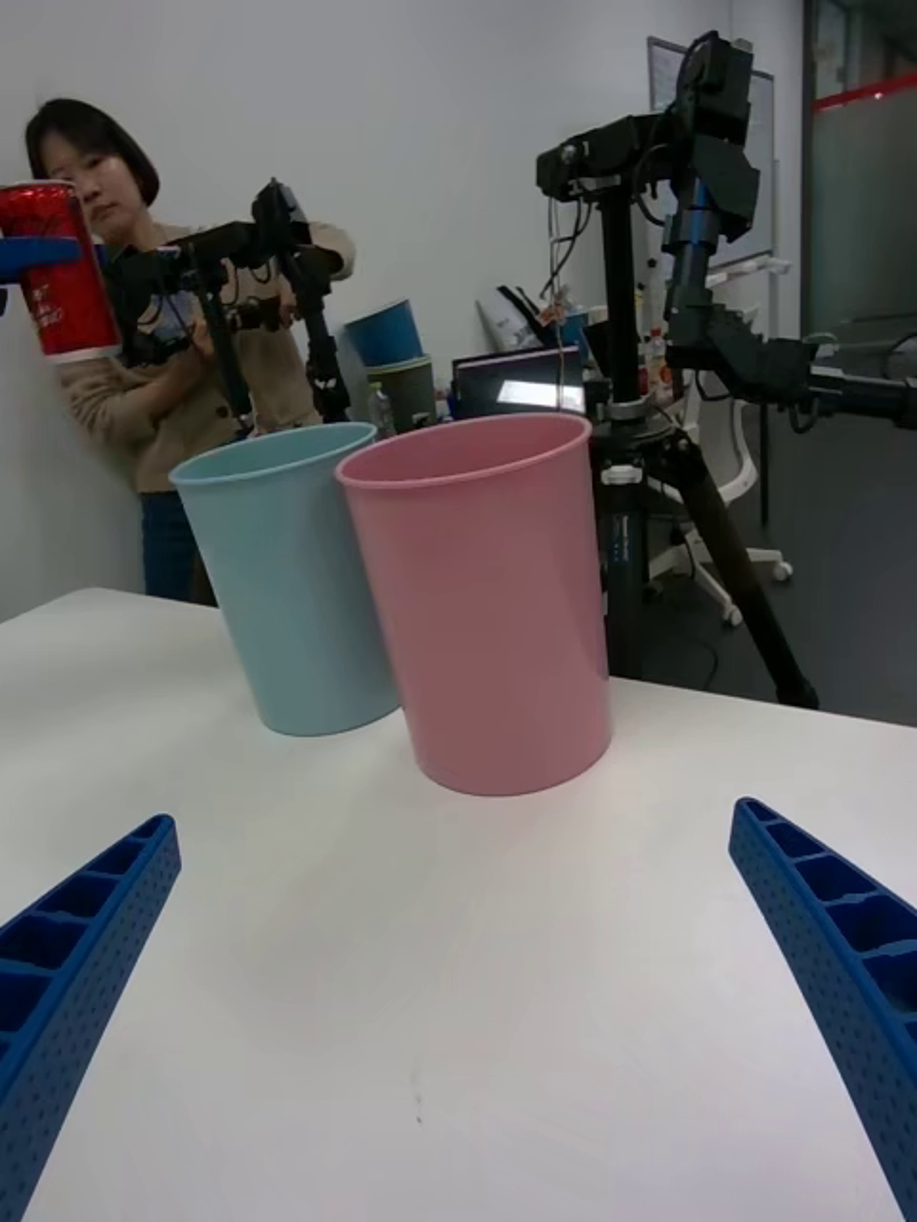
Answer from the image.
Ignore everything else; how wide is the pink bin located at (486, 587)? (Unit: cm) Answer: 14.2
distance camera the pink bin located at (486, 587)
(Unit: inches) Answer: 17.2
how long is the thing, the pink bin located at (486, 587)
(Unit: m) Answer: 0.267
